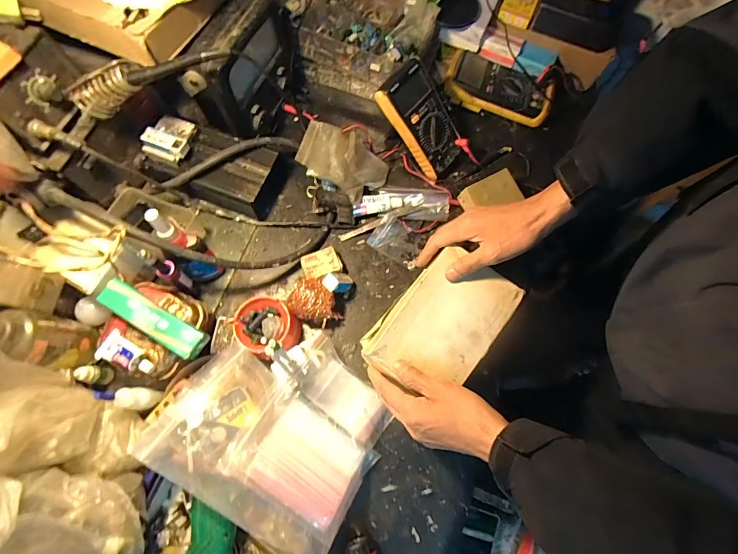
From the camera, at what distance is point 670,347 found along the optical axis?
0.40m

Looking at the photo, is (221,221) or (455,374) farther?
(221,221)

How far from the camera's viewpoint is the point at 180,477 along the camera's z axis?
402 millimetres

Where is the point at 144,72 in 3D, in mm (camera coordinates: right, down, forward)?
(-269, -245, 448)

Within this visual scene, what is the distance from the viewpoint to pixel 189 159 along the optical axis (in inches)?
22.67

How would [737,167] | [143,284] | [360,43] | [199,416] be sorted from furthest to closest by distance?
[360,43] → [143,284] → [199,416] → [737,167]

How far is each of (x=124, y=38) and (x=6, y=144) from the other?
6.83 inches

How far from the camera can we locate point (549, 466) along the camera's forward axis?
1.062 ft

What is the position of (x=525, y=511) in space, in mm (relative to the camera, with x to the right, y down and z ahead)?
(134, 202, 323)

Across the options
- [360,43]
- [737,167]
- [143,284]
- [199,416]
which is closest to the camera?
[737,167]

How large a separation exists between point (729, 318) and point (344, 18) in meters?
0.68

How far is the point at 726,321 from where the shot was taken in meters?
0.35

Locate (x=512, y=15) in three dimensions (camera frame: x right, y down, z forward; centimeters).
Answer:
(24.5, -44.7, 64.2)

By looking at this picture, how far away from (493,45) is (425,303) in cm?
50.7

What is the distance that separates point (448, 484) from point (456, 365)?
0.558 feet

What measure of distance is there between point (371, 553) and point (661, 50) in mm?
609

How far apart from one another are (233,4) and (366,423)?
1.947 feet

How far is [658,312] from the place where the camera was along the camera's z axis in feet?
1.37

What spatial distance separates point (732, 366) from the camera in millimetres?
344

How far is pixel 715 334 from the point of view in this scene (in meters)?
0.36

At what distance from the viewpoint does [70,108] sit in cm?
47.4

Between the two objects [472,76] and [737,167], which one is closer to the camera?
[737,167]

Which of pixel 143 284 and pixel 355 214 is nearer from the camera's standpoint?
pixel 143 284
